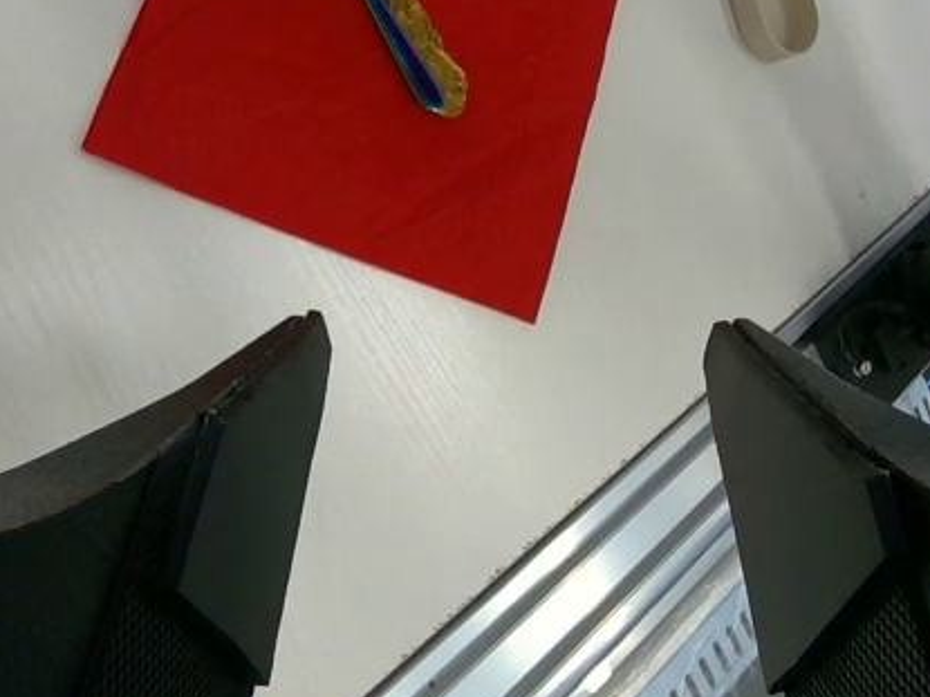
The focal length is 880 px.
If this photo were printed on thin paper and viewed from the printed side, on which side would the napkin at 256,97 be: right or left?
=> Left
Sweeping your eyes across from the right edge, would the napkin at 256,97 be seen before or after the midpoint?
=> After
